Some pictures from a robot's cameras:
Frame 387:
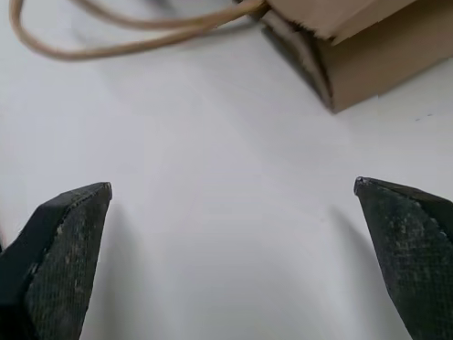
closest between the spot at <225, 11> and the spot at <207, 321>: the spot at <207, 321>
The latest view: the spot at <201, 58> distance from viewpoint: 161 mm
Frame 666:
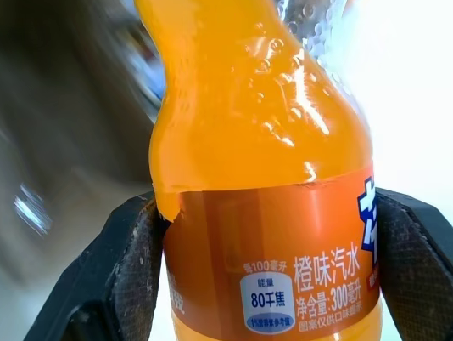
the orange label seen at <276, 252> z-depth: 69 mm
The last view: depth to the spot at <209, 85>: 76 mm
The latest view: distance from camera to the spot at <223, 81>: 74 mm
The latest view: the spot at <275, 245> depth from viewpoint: 69 mm
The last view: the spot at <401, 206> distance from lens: 77 mm
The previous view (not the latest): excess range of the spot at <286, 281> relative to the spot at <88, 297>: 35 mm
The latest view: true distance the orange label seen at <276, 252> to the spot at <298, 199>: 12 mm
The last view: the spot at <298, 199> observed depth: 69 mm
